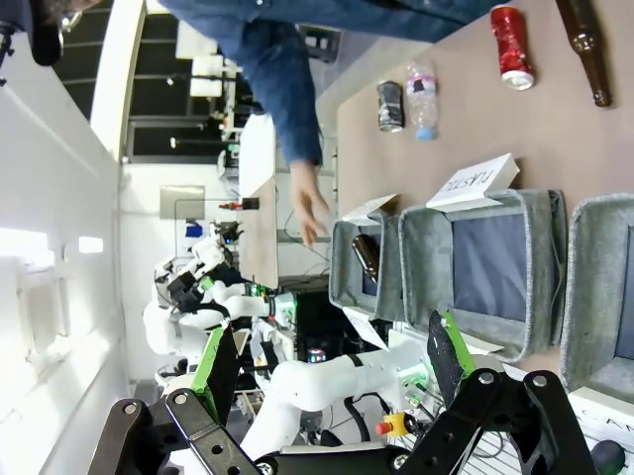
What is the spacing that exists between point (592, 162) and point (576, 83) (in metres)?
0.101

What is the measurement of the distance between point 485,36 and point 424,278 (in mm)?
413

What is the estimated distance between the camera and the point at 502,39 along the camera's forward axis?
1.208 ft

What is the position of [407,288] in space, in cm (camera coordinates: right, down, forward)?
(15.6, 6.6, 56.6)

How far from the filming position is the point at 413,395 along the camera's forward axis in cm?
81.9

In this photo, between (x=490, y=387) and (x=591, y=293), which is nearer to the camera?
(x=490, y=387)

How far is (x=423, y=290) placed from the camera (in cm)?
57.6

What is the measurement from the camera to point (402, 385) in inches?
31.89

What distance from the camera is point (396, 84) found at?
68.1cm

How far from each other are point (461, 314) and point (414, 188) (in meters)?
0.266

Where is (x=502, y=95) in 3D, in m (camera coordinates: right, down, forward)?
(0.286, -0.227, 0.452)

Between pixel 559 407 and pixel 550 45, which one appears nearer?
pixel 559 407

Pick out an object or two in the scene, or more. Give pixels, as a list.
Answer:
- white wall (60, 148)

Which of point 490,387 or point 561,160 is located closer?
point 490,387

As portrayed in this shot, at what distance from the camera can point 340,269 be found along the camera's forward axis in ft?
2.539

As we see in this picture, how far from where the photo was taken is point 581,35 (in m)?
0.251

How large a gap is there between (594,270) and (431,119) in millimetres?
409

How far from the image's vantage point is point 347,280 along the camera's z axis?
2.565 feet
